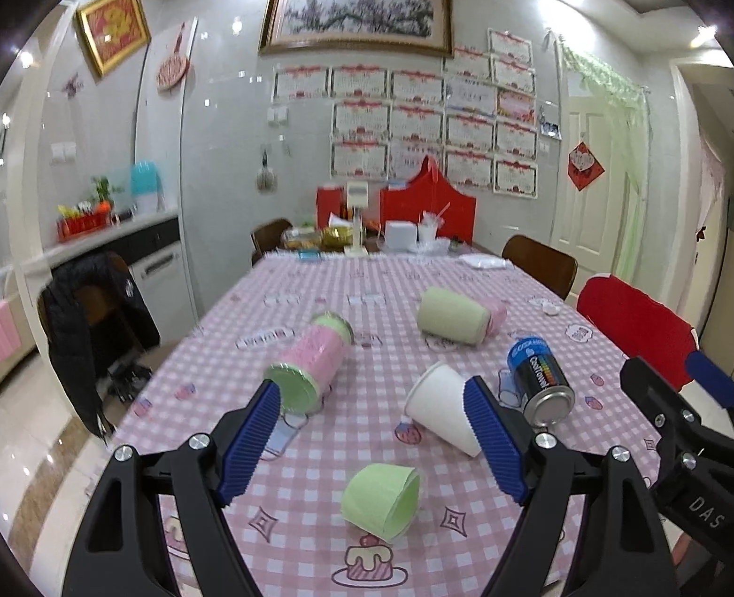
Which has more distance from the camera: the spot at pixel 433,114 or the pale green cup at pixel 453,321? spot at pixel 433,114
Between the dark drink can at pixel 540,382 and the pale green cup at pixel 453,321, how far is it (millimeters)? Leave out the unit. 177
Where along the depth axis is the pink checked tablecloth at pixel 321,546, counting from the camera (millimeters)? Leave out the unit. 159
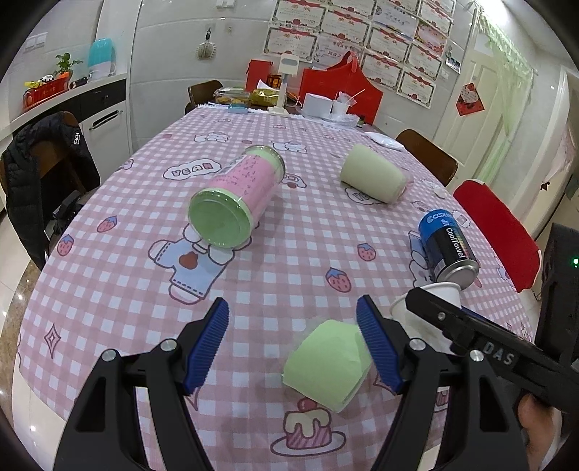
Which has more distance from the camera: the table at pixel 109,290 or the green paper cup at pixel 327,365? table
Between the table at pixel 109,290 and the pale green cup at pixel 372,177, how far is it (millimeters)? Leave out the unit. 380
Where along the depth axis is the pale green cup at pixel 372,177, counting from the camera (millimeters)? Leave out the unit. 333
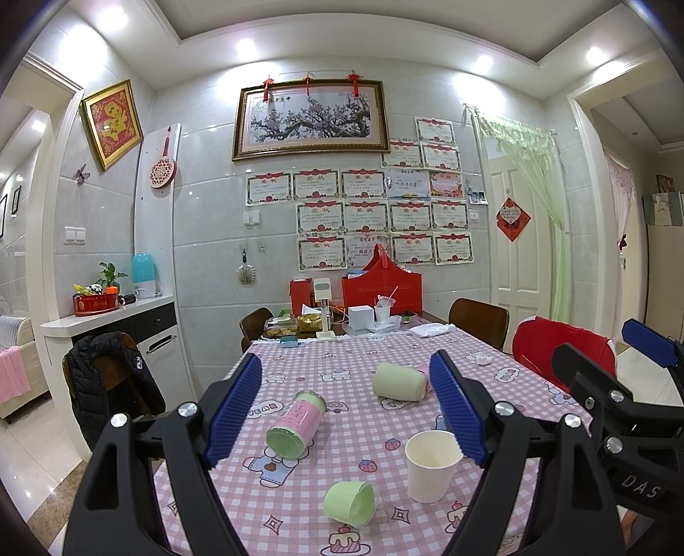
Which has more distance from the camera: the spot at pixel 263,217 or the pink-and-green tin at pixel 296,425? spot at pixel 263,217
Between the pink-and-green tin at pixel 296,425 and the green cylinder at pixel 399,381, how far is it (millimeters)? Leave out the unit. 235
Where along the depth axis is the green cylinder at pixel 399,381, counting from the camera (millimeters)? Leave out the unit. 504
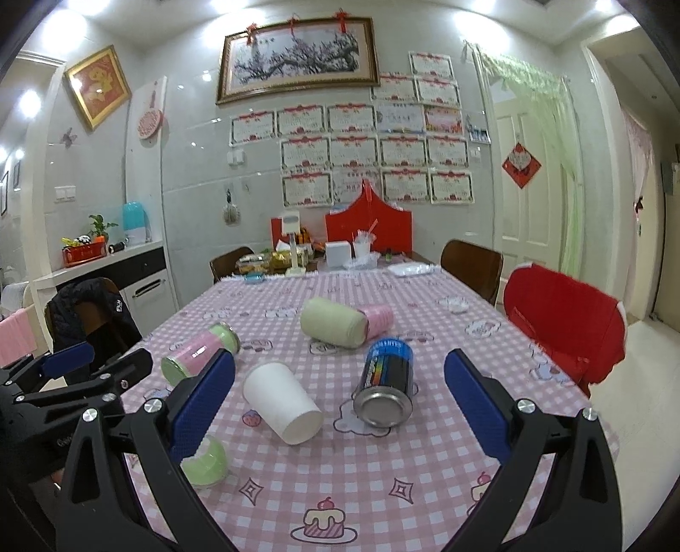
Which has more distance from the camera: the white paper cup at pixel 283,401 or the pale green cup at pixel 334,323? pale green cup
Between the dark drink can at pixel 387,389 and the spot at pixel 417,230, how far is it (millimeters)? Leave out the unit. 1274
Where along the depth axis is the dark drink can at pixel 387,389, counting from the camera (millimeters)? Leave out the unit. 246
